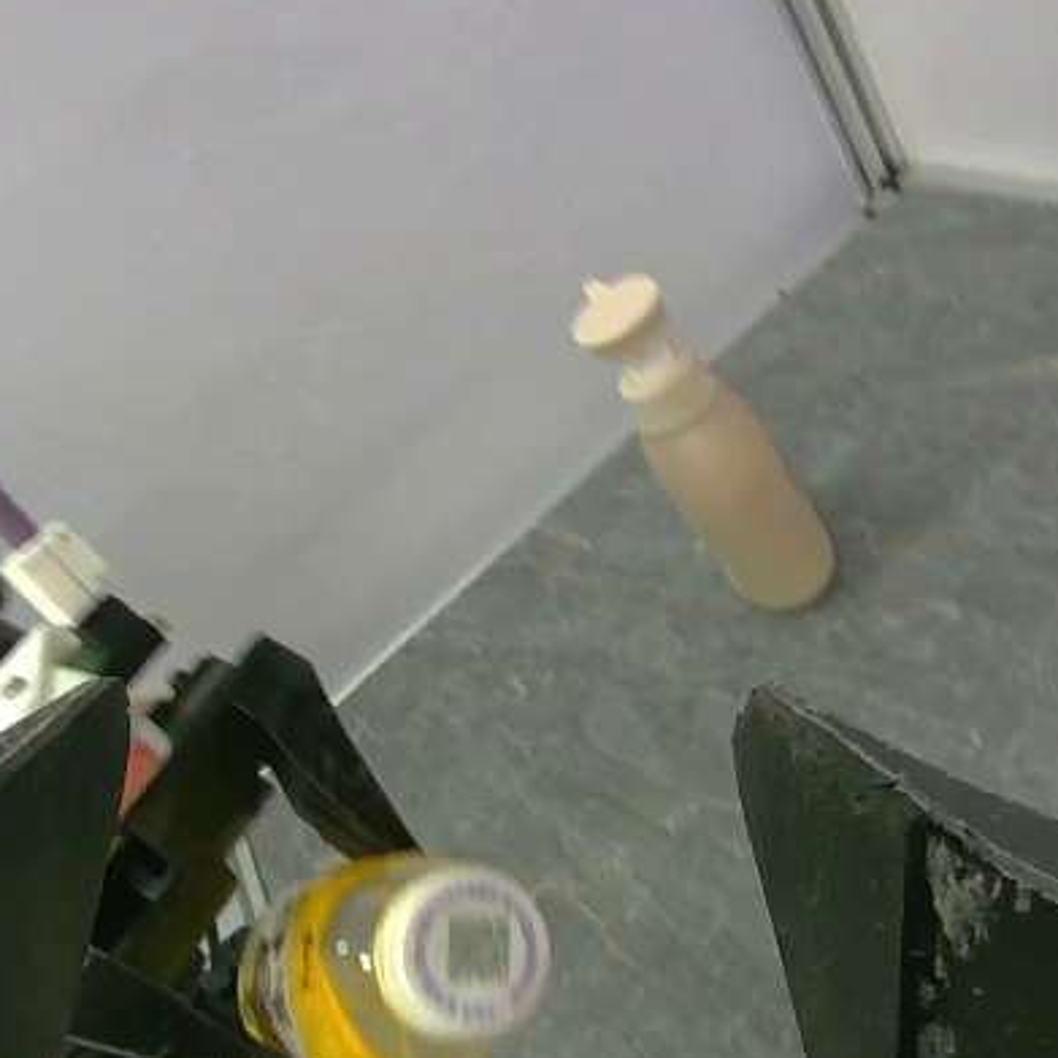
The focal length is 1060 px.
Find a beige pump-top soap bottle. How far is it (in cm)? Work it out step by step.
Location: (713, 483)
Endpoints: (591, 282), (813, 602)
Span in pixels = sqrt((813 - 591)**2 + (602 - 282)**2) = 389 px
Actual span ~ 21.7 cm
Distance = focal length * actual span / span in pixels = 1060 * 21.7 / 389 = 59.1 cm
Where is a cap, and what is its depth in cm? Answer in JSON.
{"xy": [447, 948], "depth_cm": 19.1}
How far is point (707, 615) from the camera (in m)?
0.64
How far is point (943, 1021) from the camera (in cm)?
8.9
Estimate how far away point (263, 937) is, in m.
0.29
